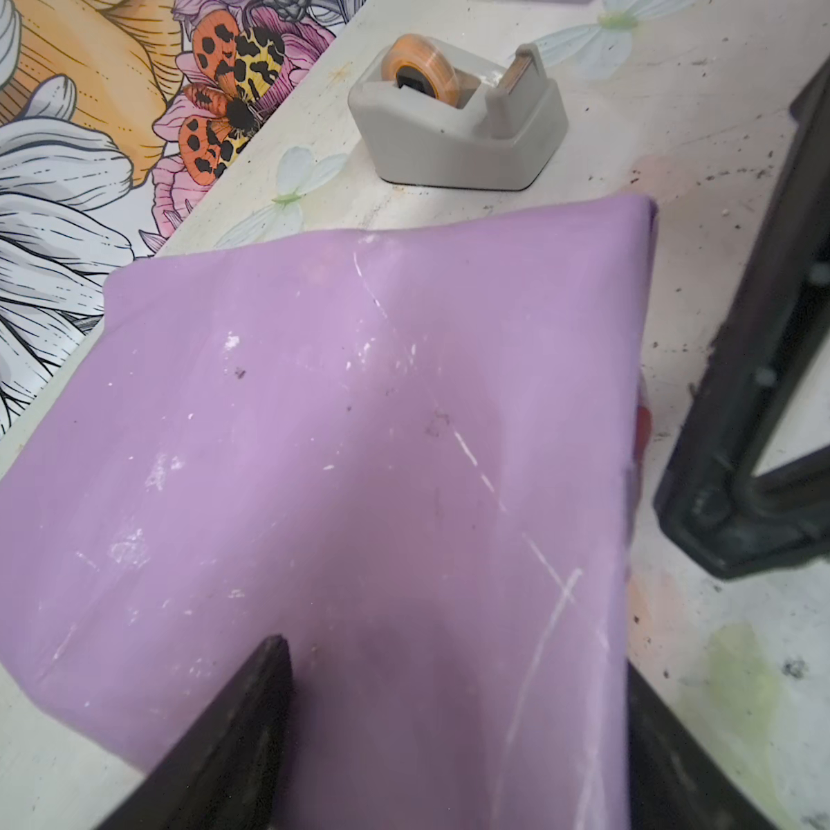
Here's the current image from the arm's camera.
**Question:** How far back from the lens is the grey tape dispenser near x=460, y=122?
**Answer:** around 0.242 m

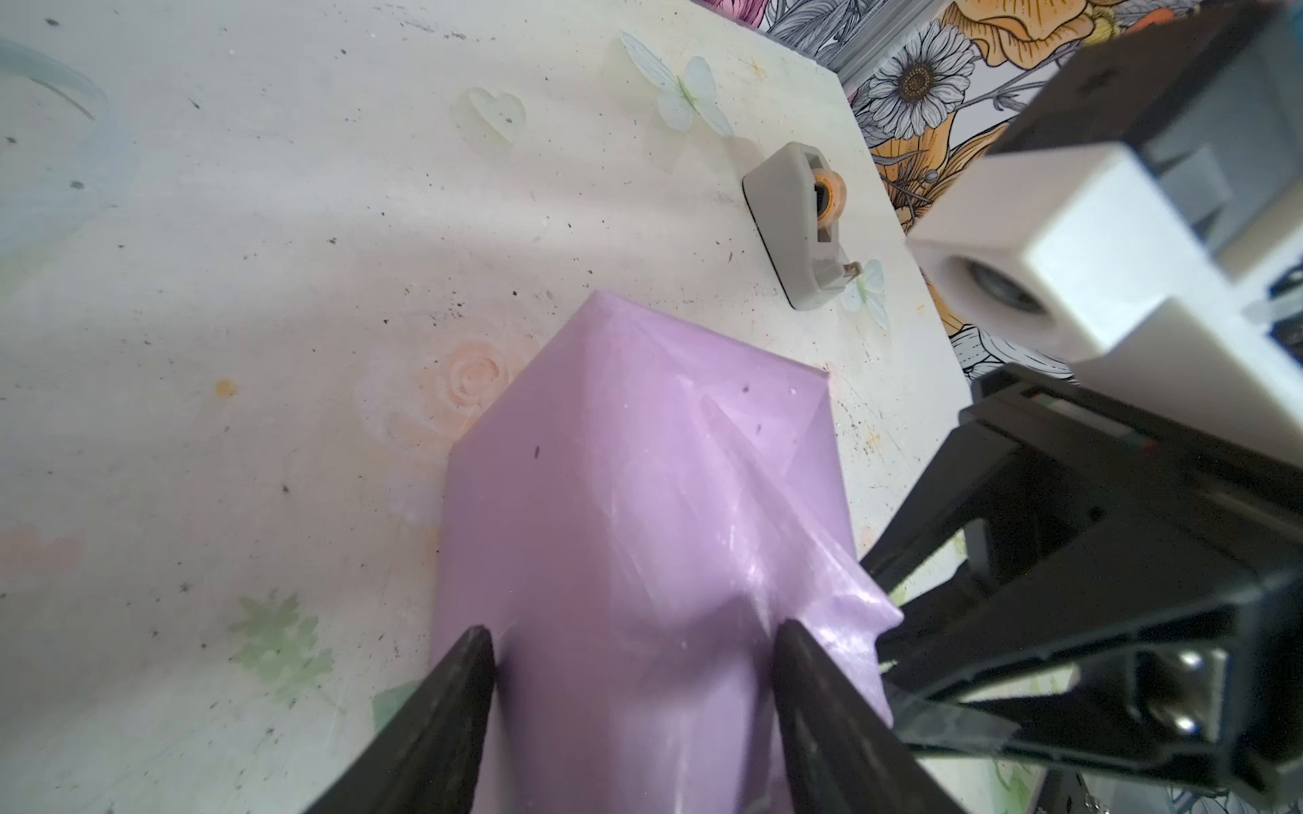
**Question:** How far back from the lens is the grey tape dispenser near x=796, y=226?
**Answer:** around 0.362 m

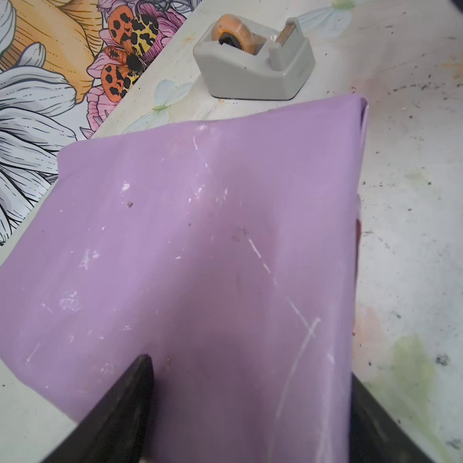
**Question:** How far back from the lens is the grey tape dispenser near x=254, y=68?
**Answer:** around 0.243 m

